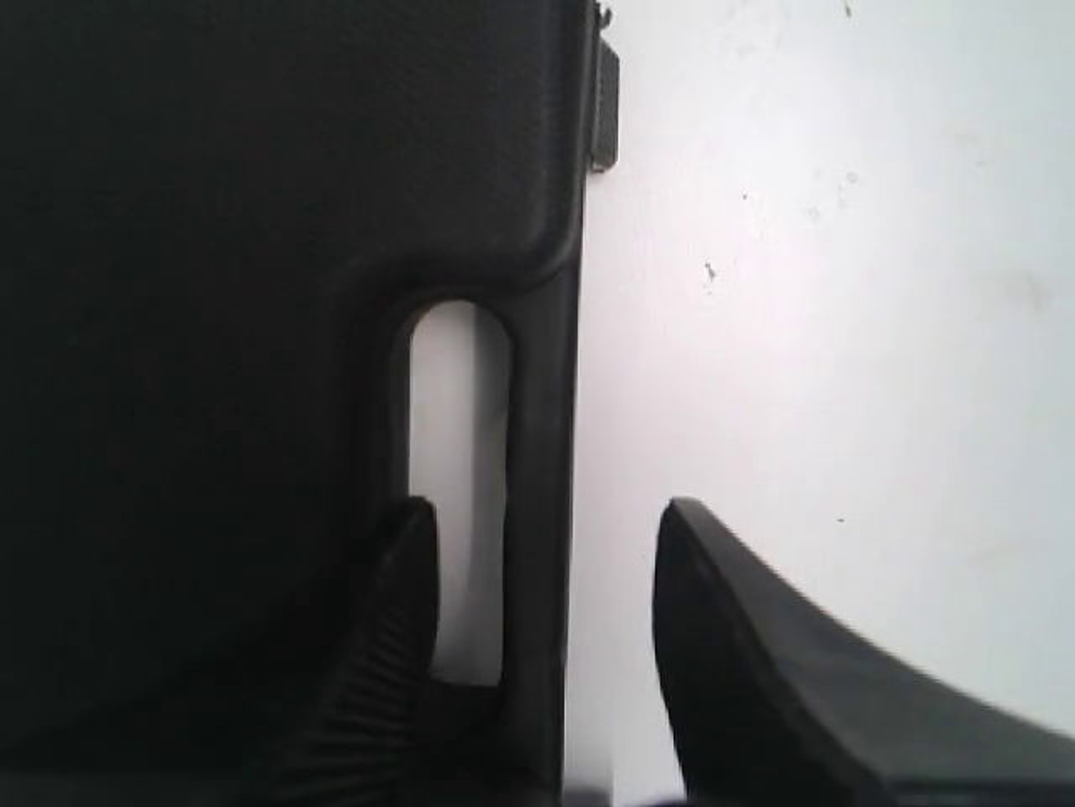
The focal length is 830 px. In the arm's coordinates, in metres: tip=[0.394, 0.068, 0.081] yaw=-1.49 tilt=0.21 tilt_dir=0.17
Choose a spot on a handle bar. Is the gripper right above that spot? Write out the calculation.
Handle bar: pixel (541, 387)
Where the gripper would land: (544, 487)
Error right in the image ~ -0.001 m
Error up in the image ~ 0.021 m
Image right, in the arm's axes = (cos(yaw), sin(yaw)) = (cos(-1.49), sin(-1.49)) = (0.081, -0.997)
Image up, in the arm's axes = (-sin(yaw), cos(yaw)) = (0.997, 0.081)
Move = error right * image right + error up * image up = -0.001 * (0.081, -0.997) + 0.021 * (0.997, 0.081) = (0.021, 0.003) m
New position = tip + move = (0.394, 0.068) + (0.021, 0.003) = (0.415, 0.071) m
Distance to move = sqrt(0.021**2 + 0.003**2) = 0.021 m
Lined up (within 0.02 m)? 0.021 >= 0.02, so no
